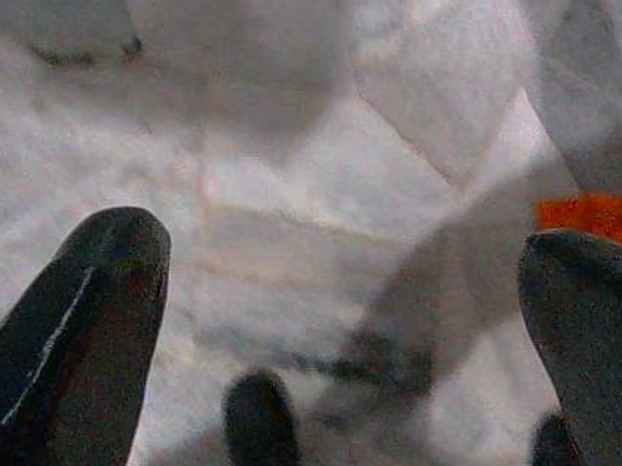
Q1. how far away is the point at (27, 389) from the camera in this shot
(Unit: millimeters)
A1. around 59 mm

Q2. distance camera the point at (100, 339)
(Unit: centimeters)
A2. around 7.1 cm

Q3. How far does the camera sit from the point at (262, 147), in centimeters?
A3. around 66.8 cm

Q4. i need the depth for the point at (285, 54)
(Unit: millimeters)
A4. around 681 mm

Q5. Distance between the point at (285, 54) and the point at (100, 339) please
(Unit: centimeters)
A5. around 64.8 cm

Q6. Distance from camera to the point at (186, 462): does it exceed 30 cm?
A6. yes

